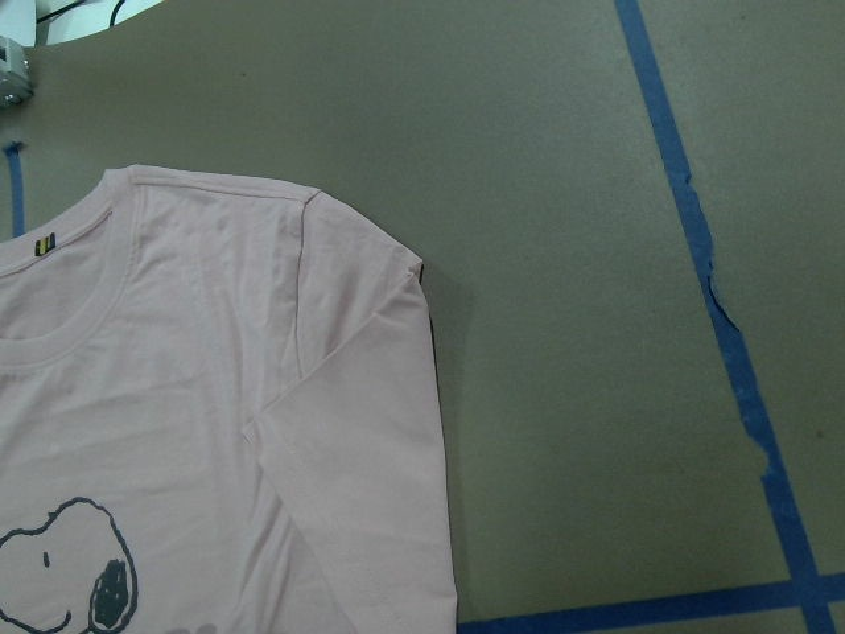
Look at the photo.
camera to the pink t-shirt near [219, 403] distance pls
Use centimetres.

Approximately 33.7 cm.

